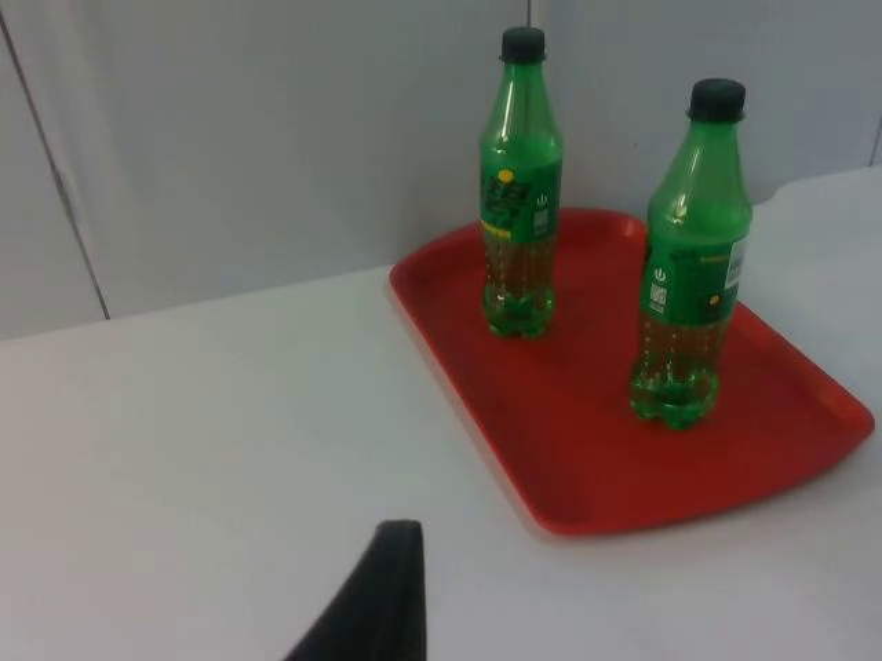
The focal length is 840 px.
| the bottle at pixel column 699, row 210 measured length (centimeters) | 22.9 |
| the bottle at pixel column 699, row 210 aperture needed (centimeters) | 5.7 |
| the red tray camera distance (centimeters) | 56.6 |
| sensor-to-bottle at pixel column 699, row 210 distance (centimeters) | 49.6 |
